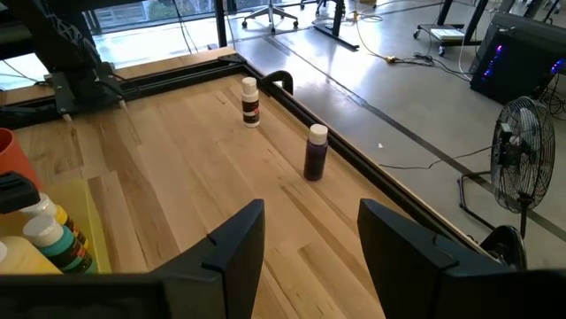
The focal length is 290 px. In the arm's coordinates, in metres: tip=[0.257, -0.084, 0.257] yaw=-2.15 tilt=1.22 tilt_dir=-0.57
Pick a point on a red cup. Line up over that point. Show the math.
Red cup: pixel (14, 162)
Going straight down, the gripper lands: below the image
Gap right in the image ≈ -0.359 m
Gap up in the image ≈ 0.194 m
Image right, in the arm's axes = (cos(yaw), sin(yaw)) = (cos(-2.15), sin(-2.15)) = (-0.547, -0.837)
Image up, in the arm's axes = (-sin(yaw), cos(yaw)) = (0.837, -0.547)
Move = gap right × image right + gap up × image up = -0.359 × (-0.547, -0.837) + 0.194 × (0.837, -0.547) = (0.359, 0.194) m
Goal = tip + move = (0.257, -0.084) + (0.359, 0.194) = (0.616, 0.110) m
Distance to move = √(0.359² + 0.194²) = 0.408 m
Lined up to begin with (within 0.02 m)? 0.408 ≥ 0.02, so no
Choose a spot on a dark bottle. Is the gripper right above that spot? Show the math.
Dark bottle: pixel (317, 143)
Going straight down, the gripper lands: below the image
Gap right in the image ≈ 0.030 m
Gap up in the image ≈ 0.280 m
Image right, in the arm's axes = (cos(yaw), sin(yaw)) = (cos(-2.15), sin(-2.15)) = (-0.547, -0.837)
Image up, in the arm's axes = (-sin(yaw), cos(yaw)) = (0.837, -0.547)
Move = gap right × image right + gap up × image up = 0.030 × (-0.547, -0.837) + 0.280 × (0.837, -0.547) = (0.218, -0.178) m
Goal = tip + move = (0.257, -0.084) + (0.218, -0.178) = (0.475, -0.262) m
Distance to move = √(0.218² + (-0.178)²) = 0.281 m
Lined up (within 0.02 m)? 0.281 ≥ 0.02, so no
